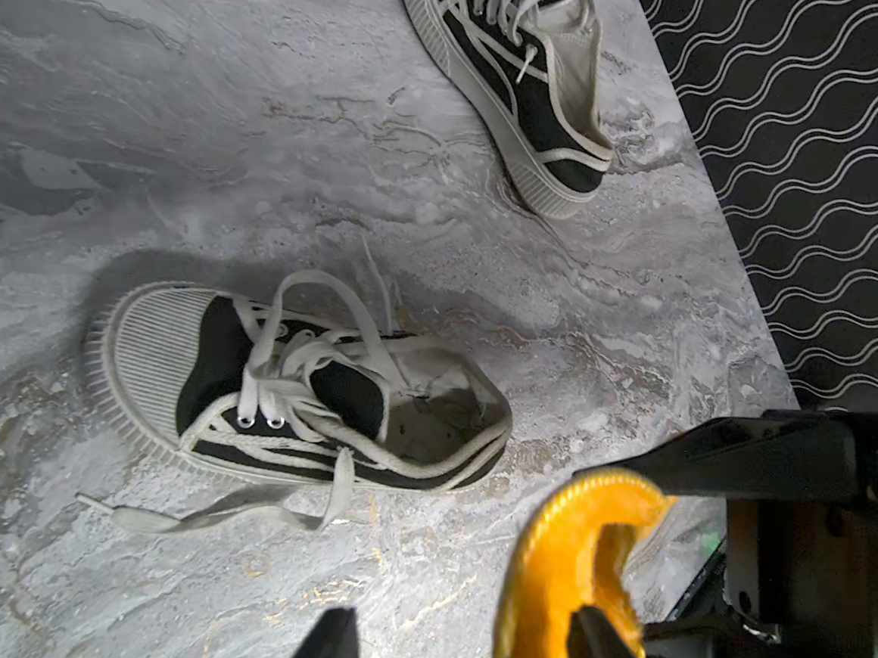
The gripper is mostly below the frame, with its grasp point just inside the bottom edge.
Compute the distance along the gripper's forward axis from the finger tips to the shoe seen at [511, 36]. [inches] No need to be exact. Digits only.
14
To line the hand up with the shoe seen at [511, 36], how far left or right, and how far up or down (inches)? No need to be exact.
1 right, then 4 up
